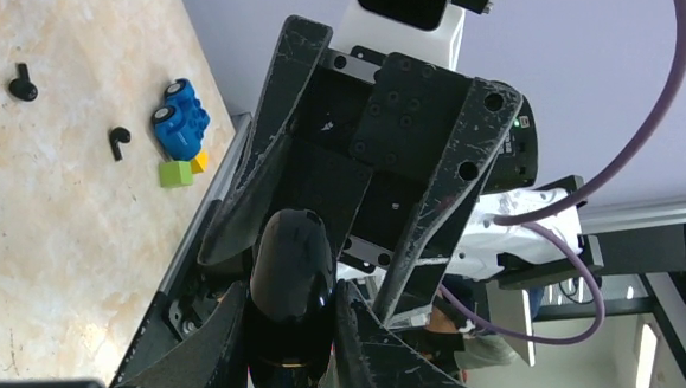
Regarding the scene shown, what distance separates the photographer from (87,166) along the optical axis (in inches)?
16.62

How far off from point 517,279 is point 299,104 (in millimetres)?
399

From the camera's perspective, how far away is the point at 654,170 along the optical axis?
2.677 ft

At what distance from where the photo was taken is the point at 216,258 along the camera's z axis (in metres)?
0.17

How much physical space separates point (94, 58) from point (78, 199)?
14.0cm

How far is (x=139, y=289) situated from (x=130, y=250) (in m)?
0.04

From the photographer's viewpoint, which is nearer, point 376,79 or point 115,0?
point 376,79

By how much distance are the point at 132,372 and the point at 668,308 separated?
548.2cm

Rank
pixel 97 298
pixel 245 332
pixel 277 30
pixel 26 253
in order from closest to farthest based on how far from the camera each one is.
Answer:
pixel 245 332 < pixel 26 253 < pixel 97 298 < pixel 277 30

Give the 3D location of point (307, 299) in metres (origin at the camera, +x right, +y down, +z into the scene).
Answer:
(-0.009, 0.027, 0.127)

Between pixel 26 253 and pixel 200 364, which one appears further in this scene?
pixel 26 253

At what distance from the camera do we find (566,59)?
0.72 metres

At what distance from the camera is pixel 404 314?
214 mm

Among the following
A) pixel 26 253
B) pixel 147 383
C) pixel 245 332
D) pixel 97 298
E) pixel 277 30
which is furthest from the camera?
pixel 277 30

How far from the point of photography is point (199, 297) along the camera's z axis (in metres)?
0.54

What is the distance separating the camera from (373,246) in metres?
0.24

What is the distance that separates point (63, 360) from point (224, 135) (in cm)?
41.6

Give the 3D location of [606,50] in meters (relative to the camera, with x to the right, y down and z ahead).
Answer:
(0.339, -0.186, 0.712)

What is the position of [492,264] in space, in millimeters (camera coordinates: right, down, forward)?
(151, 73, 536)

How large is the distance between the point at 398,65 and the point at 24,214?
0.939ft

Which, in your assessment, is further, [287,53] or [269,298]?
[287,53]

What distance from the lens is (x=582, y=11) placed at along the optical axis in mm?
683

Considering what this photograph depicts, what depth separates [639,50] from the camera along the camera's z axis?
71.0 centimetres
